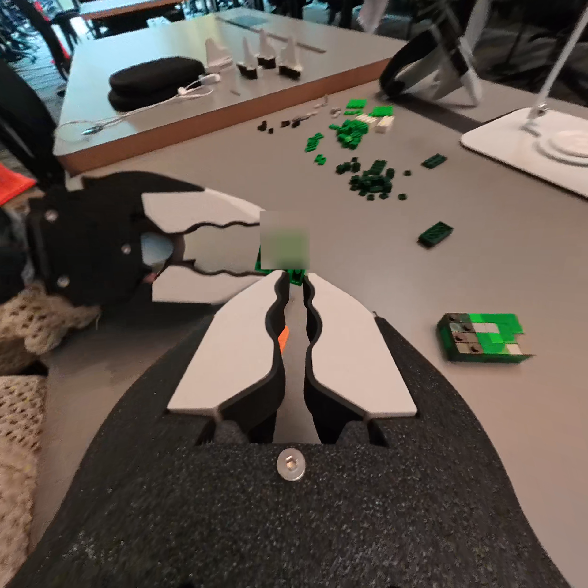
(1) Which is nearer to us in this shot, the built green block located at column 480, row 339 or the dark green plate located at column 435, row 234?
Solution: The built green block.
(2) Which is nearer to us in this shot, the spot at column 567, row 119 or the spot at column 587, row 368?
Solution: The spot at column 587, row 368.
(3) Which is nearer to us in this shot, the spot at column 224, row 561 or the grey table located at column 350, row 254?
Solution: The spot at column 224, row 561.
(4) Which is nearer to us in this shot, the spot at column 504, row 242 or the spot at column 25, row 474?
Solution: The spot at column 25, row 474.
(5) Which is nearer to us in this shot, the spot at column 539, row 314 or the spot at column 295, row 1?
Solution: The spot at column 539, row 314.
